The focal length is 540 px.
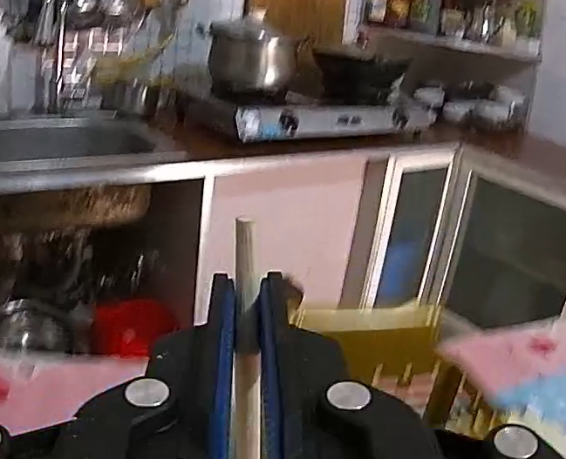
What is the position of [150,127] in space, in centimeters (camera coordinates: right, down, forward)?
(-33.9, -25.8, 133.4)

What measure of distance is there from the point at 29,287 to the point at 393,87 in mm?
1270

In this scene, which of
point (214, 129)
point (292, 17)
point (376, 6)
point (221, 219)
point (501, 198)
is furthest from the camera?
point (376, 6)

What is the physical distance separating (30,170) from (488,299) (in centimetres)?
142.4

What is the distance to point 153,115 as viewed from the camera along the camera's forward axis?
4.852 ft

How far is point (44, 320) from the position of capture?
1241 mm

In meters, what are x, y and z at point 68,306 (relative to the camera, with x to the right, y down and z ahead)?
(-0.590, 0.226, 1.410)

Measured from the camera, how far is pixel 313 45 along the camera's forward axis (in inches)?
64.72

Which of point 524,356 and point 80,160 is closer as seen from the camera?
point 524,356

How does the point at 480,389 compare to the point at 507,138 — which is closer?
the point at 480,389

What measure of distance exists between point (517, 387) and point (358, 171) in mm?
1064

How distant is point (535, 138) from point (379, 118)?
0.841m

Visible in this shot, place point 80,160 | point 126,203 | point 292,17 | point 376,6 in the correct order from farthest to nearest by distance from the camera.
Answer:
point 376,6 → point 292,17 → point 126,203 → point 80,160

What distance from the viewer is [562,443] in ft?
1.400

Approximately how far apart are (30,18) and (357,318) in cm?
130.6

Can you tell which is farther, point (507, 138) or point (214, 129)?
point (507, 138)

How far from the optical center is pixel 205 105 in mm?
1349

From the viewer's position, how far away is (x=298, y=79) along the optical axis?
1694 millimetres

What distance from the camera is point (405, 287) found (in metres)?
1.803

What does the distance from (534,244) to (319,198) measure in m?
0.682

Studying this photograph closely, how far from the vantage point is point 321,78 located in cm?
167.1

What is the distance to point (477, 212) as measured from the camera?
5.486 feet

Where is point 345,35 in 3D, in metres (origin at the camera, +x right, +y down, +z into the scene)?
(0.247, -0.735, 1.955)
